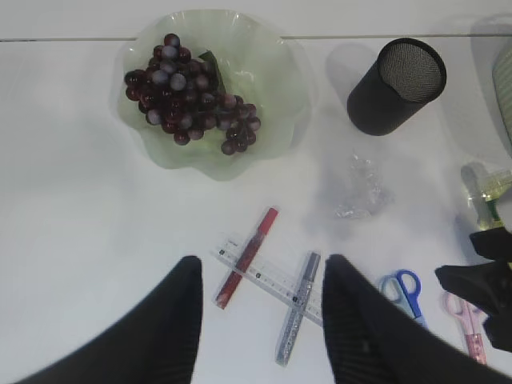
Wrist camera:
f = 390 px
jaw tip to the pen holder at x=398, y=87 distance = 43.2 centimetres
